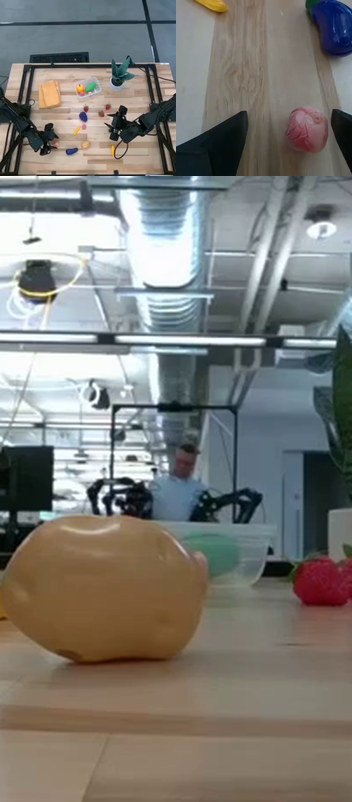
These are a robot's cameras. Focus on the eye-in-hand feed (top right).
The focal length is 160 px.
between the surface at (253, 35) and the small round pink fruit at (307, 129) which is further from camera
The surface at (253, 35)

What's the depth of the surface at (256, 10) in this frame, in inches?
Approximately 6.2 inches

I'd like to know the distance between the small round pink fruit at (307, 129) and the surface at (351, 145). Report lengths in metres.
Approximately 0.025 metres

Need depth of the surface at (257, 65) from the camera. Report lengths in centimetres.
Approximately 13.2 centimetres

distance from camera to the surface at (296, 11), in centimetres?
Approximately 16.5 centimetres

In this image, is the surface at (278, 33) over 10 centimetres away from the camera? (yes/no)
Yes

